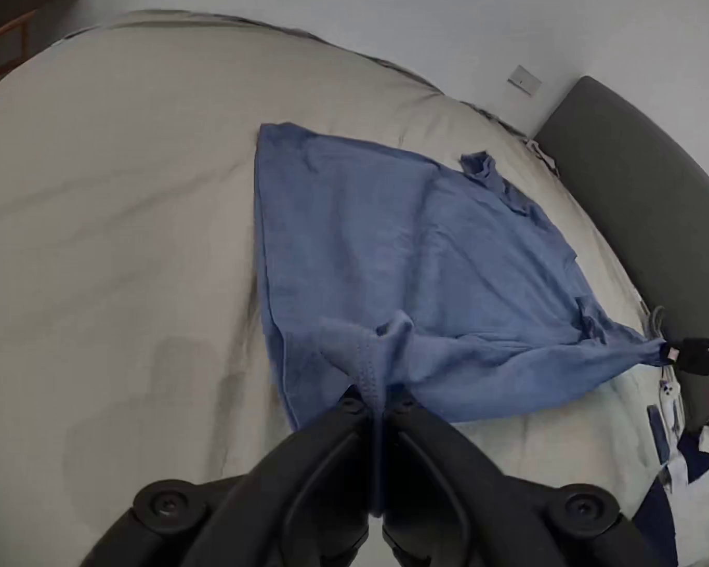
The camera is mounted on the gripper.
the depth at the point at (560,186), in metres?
0.964 metres

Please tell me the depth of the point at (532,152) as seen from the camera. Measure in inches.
43.1 inches

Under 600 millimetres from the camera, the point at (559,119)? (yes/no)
no

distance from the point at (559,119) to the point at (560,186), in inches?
17.1 inches

